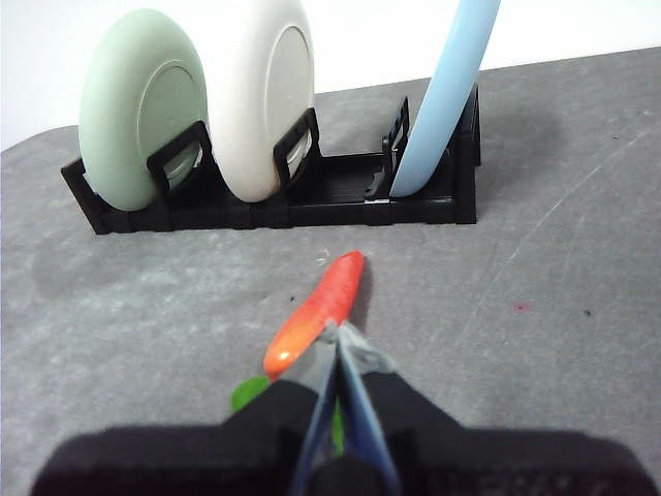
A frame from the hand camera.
If this photo were rotated 180 degrees, would the plate located at (146, 88) end up right of centre?
A: yes
B: no
A

Would a small pan to the left move the plate located at (146, 88) closer to the edge of the picture?
A: no
B: yes
A

